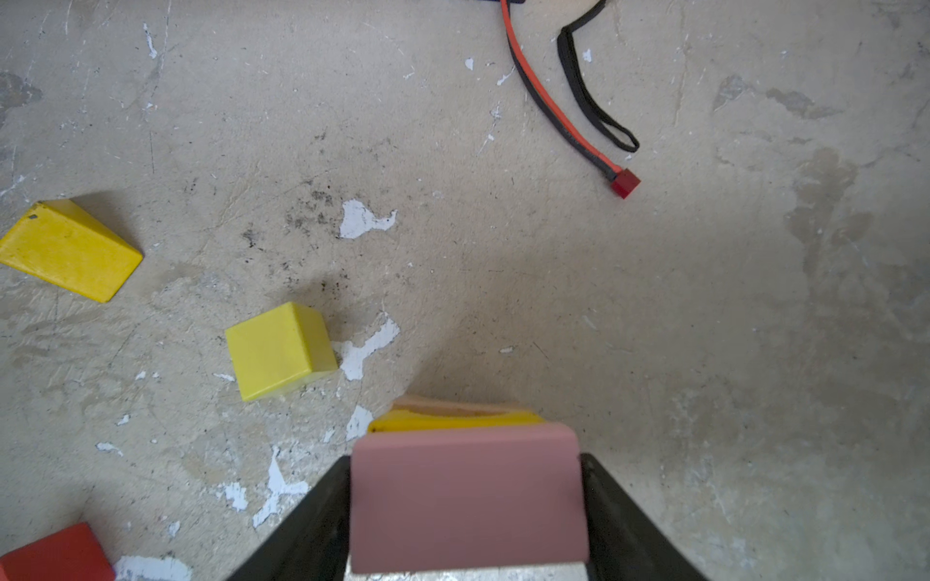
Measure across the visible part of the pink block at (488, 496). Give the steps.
True span ~ 5.9 cm
Opposite edges: (351, 504), (583, 491)
Span in the image = sqrt((583 - 351)**2 + (504 - 491)**2) = 232 px
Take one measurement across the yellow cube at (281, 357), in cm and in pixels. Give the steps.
True span ~ 3.2 cm
Opposite edges: (267, 311), (291, 389)
Span in the image = sqrt((291 - 267)**2 + (389 - 311)**2) = 82 px
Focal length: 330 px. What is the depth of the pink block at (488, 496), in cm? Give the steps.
Distance from the camera = focal length * true span / span in the image = 330 * 5.9 / 232 = 8.4 cm
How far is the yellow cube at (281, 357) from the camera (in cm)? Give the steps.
Distance from the camera = focal length * true span / span in the image = 330 * 3.2 / 82 = 12.9 cm
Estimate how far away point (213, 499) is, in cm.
15.2
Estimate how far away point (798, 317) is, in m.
0.168
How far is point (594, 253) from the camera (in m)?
0.174
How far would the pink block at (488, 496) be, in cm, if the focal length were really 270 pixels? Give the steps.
Distance from the camera = focal length * true span / span in the image = 270 * 5.9 / 232 = 6.9 cm
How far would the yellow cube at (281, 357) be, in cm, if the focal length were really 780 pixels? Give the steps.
Distance from the camera = focal length * true span / span in the image = 780 * 3.2 / 82 = 30.4 cm
